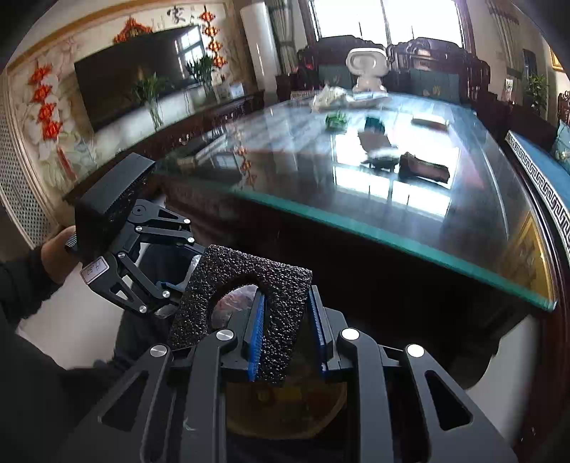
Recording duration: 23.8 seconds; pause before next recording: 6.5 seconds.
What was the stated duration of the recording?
23.8 seconds
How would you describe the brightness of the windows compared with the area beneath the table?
The windows are very bright, whereas the area beneath the table is dark.
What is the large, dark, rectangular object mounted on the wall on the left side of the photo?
A television
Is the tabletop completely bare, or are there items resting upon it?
Several items are resting upon the tabletop.
Check which of the spot located at (328,96) and the desk located at (392,235) is farther from the camera.
spot located at (328,96)
What's the camera depth reading for the spot located at (336,120) (cm)? Just the number.
48.2
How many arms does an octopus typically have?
An octopus typically has eight arms.
